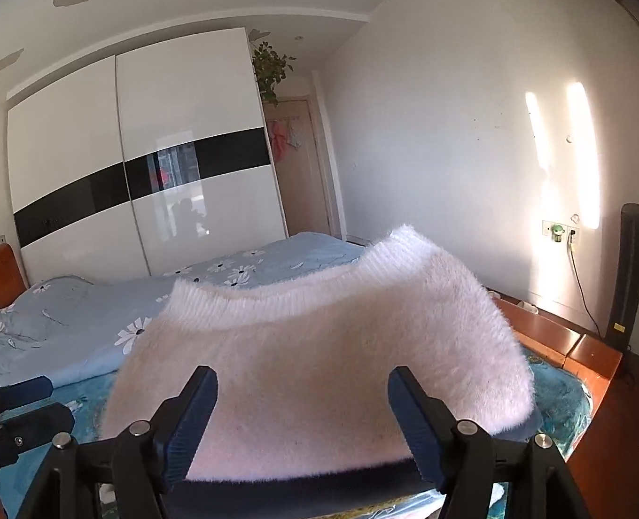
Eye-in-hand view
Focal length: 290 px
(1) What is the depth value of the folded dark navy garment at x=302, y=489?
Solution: I'd estimate 15 centimeters.
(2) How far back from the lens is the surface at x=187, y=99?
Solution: The surface at x=187, y=99 sits about 161 centimeters away.
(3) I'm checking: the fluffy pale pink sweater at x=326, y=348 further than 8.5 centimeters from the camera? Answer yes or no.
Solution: yes
